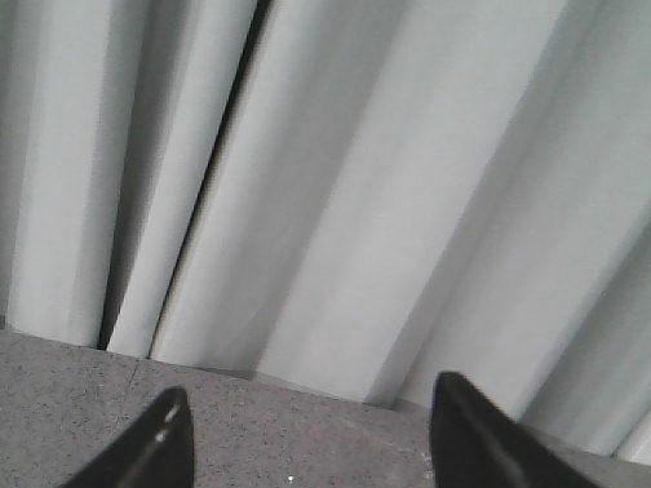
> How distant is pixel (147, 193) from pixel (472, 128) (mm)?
roughly 291 millimetres
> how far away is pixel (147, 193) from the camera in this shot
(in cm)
Somewhere near 57.3 centimetres.
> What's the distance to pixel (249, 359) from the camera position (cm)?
I'd say 70.2 centimetres.
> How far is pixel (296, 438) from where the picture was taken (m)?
Roughly 0.616 metres.
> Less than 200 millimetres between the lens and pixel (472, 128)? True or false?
false
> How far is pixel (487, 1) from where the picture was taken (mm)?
Roughly 508 millimetres from the viewpoint.
